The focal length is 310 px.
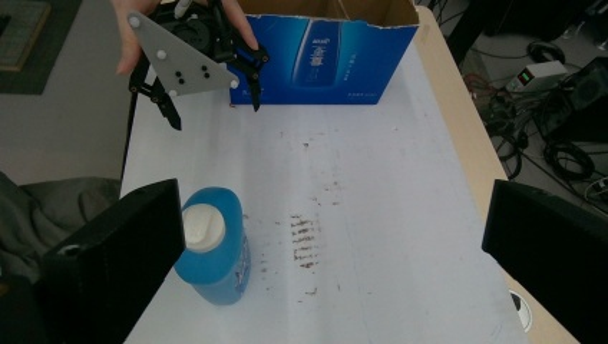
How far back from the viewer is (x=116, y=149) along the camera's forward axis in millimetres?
1150

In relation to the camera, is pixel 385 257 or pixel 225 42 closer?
pixel 225 42

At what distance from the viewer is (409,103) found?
1.790ft

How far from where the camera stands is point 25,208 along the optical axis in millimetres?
445

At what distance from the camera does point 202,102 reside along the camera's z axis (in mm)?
495

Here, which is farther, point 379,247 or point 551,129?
point 551,129

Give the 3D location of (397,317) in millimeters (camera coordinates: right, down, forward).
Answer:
(115, 178, 379)

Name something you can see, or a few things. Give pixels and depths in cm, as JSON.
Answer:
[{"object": "open-topped carton", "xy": [337, 46], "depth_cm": 41.2}, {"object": "bottle", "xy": [218, 258], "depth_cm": 22.7}]

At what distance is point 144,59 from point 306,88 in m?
0.239

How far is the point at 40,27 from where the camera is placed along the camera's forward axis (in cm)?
134.9

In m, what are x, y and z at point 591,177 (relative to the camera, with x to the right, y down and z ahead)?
(1.247, 0.023, 1.340)

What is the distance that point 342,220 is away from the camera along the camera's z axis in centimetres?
43.0

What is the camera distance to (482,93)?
4.921ft

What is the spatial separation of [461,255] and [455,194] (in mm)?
94

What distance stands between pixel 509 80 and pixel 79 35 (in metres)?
2.051

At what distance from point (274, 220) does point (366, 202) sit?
133 mm

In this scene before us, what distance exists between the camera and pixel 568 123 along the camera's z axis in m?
1.308

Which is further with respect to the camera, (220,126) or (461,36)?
(461,36)
